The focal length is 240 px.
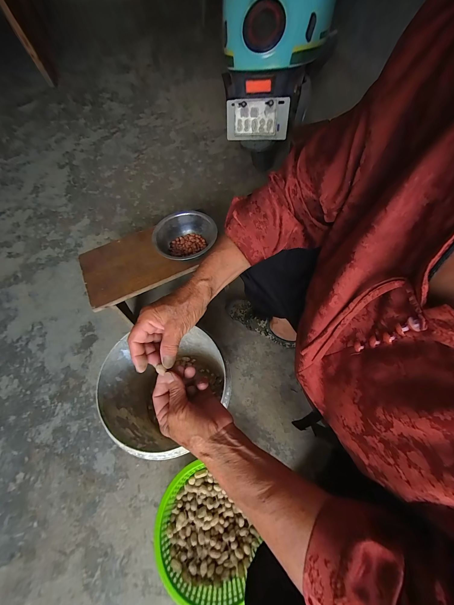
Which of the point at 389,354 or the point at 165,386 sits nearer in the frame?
the point at 389,354

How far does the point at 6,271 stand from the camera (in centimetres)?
97.9

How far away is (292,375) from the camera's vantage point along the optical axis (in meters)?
0.711

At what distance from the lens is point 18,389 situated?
0.739m

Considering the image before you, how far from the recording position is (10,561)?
21.60 inches

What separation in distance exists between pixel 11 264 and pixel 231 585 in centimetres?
125.9

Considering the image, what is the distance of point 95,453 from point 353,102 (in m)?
2.432

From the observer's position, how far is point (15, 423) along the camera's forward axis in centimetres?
69.0

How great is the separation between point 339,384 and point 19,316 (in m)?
1.060

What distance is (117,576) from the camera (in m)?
0.527

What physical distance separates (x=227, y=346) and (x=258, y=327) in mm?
121

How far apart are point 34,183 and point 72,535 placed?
1.507 m

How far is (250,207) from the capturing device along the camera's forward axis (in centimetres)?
34.4

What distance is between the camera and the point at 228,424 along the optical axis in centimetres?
29.4

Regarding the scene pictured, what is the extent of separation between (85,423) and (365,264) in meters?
0.800

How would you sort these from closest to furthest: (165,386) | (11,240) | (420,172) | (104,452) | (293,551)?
(420,172), (293,551), (165,386), (104,452), (11,240)

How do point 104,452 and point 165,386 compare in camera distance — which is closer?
point 165,386

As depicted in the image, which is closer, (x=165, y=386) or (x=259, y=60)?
(x=165, y=386)

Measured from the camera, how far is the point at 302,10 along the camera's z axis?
685mm

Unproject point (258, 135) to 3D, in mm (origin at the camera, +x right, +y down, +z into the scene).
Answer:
(109, -583, 833)

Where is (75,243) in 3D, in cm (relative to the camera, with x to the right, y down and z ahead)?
(-63.7, -24.7, 100.9)

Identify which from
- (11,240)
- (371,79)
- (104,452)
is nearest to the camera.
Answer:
(104,452)

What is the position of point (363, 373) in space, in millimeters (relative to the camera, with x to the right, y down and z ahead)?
(134, 70, 235)
